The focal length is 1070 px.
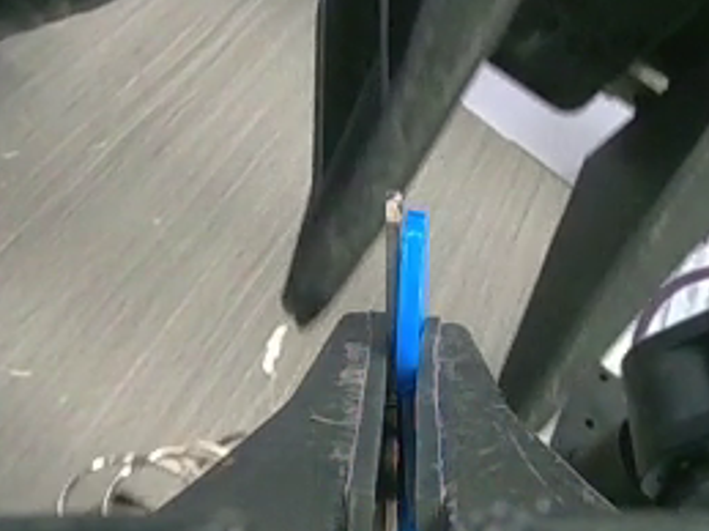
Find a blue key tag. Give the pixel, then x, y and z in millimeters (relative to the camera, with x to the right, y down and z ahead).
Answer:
(409,302), at (7, 4, 126)

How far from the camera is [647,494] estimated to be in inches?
20.39

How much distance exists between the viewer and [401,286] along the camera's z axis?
12.6 cm

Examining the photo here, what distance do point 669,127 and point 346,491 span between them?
4.71 inches

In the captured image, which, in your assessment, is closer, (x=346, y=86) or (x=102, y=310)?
(x=346, y=86)

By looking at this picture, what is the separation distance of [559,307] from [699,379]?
0.34 metres

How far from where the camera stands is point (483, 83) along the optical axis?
0.81 metres

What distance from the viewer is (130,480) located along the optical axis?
1.606 feet

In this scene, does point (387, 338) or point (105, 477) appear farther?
point (105, 477)

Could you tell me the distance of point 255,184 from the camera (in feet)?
2.06

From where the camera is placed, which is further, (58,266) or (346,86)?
(58,266)

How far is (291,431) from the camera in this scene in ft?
0.33

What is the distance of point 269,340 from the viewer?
1.867 feet

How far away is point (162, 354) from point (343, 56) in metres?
0.35

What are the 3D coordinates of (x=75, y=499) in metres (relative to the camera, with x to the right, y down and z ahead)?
(-0.120, 0.100, 0.473)

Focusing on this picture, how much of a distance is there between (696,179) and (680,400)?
35.6 cm

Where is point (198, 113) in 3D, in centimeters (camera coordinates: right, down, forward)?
(-9.2, -9.0, 63.7)

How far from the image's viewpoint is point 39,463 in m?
0.47
